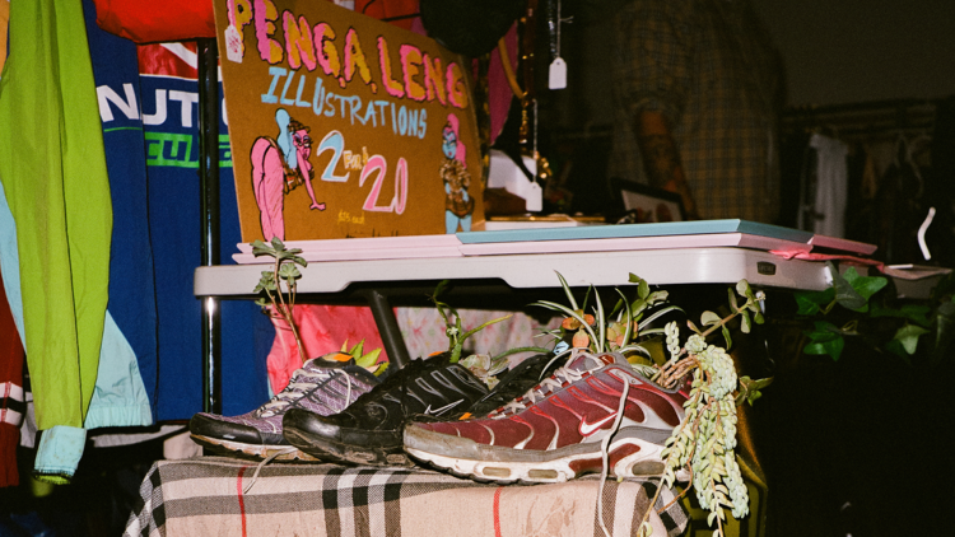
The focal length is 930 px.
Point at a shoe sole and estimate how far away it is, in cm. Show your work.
Location: (532, 462)
Edge pixels: (405, 449), (662, 462)
Apparent span = sqrt((662 - 405)^2 + (462 - 449)^2) = 257 px
Physical span ≈ 25.4 cm
Distance from the camera = focal length * physical span / apparent span = 930 * 25.4 / 257 = 91.9 cm
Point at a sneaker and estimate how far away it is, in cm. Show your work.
Location: (559, 428)
Edge pixels: (409, 453), (681, 405)
Apparent span = sqrt((681 - 409)^2 + (453 - 405)^2) = 276 px
Physical span ≈ 27.6 cm
Distance from the camera = focal length * physical span / apparent span = 930 * 27.6 / 276 = 93.0 cm
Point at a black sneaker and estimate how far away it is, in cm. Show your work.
Location: (386, 415)
Edge pixels: (299, 448), (475, 377)
Apparent span = sqrt((475 - 299)^2 + (448 - 377)^2) = 190 px
Physical span ≈ 21.0 cm
Distance from the camera = focal length * physical span / apparent span = 930 * 21.0 / 190 = 102.8 cm
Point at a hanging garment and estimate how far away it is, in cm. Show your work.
Location: (186, 242)
Edge pixels: (158, 46), (224, 412)
Apparent span = sqrt((224 - 158)^2 + (412 - 46)^2) = 372 px
Physical span ≈ 59.7 cm
Distance from the camera = focal length * physical span / apparent span = 930 * 59.7 / 372 = 149.2 cm
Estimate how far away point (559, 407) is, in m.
0.960
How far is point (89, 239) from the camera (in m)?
1.294
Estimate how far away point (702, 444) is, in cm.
90.6
